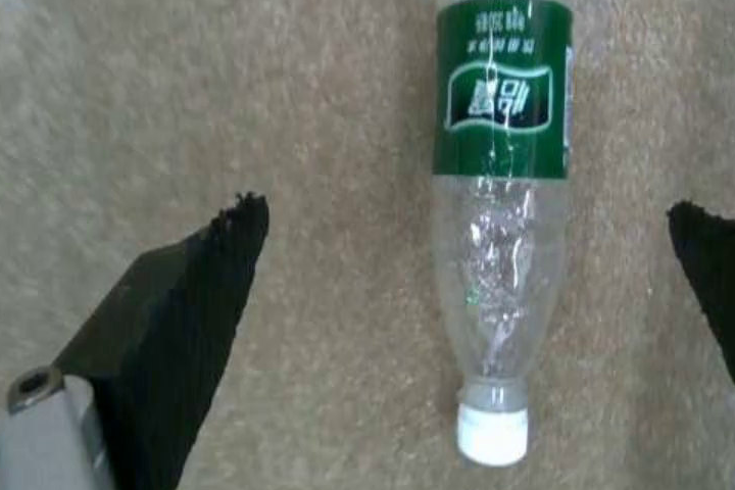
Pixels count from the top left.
Tell me how long the white cap is, end to end. -> I'd say 3.2 centimetres.
From where this photo was taken, how far away is the green label? -> Looks like 19.7 centimetres.
Let me know the depth of the bottle. -> It's about 19.7 centimetres away.
what is distance of the white cap to the camera -> The depth is 21.8 centimetres.
